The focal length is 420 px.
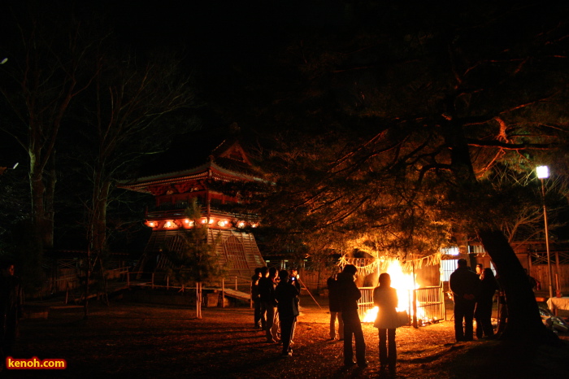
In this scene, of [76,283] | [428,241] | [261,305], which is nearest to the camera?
[428,241]

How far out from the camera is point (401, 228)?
7.92 metres

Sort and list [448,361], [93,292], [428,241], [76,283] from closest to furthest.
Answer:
[448,361], [428,241], [93,292], [76,283]

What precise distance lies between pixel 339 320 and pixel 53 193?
24.0m

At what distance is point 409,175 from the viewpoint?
348 inches

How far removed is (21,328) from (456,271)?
34.9 ft

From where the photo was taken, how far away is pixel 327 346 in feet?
28.9

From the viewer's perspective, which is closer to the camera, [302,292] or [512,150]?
[512,150]

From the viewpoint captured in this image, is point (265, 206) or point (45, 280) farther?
point (45, 280)

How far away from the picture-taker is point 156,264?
26922 mm

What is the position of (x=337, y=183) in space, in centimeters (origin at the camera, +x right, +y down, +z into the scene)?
(100, -11, 793)

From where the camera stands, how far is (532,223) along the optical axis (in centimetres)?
2370

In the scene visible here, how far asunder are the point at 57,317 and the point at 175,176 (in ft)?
39.2

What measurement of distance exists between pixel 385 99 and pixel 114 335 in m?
8.43

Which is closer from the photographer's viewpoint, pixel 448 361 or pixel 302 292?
pixel 448 361

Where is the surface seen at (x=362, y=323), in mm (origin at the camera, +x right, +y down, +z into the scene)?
(2223, 3789, 12008)

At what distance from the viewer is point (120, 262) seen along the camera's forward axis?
98.9ft

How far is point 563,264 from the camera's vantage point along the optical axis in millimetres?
23969

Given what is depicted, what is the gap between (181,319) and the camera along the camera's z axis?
1373 cm

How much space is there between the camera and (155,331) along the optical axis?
10.9 meters

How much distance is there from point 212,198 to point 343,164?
17.0m

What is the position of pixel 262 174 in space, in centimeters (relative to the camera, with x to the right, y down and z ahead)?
(-53, -35, 1000)

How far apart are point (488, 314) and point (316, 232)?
13.4ft
